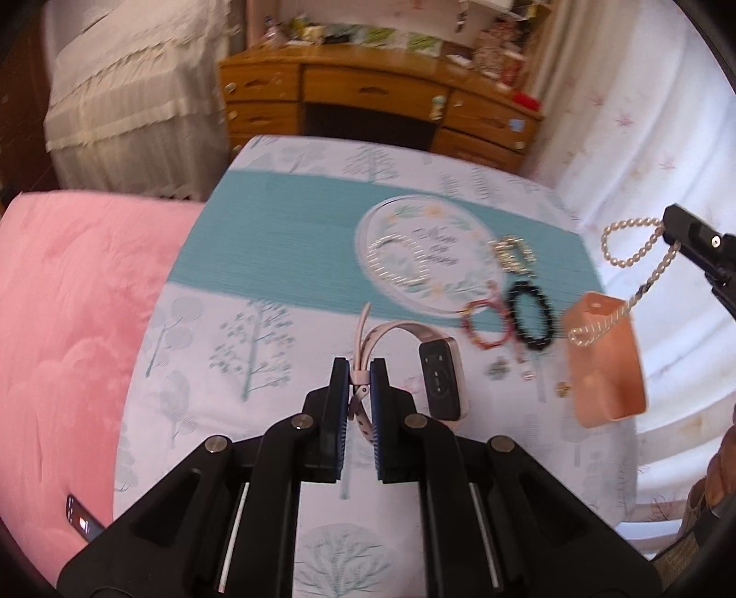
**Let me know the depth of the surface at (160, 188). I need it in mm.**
Somewhere near 1047 mm.

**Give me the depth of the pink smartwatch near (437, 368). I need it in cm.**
Depth: 13.7 cm.

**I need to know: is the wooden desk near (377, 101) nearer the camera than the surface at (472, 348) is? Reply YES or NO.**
NO

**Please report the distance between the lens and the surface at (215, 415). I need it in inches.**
It's 8.5 in away.

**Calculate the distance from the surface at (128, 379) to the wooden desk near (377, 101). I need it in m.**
I get 1.007 m.

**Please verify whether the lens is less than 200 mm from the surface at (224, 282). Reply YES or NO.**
NO

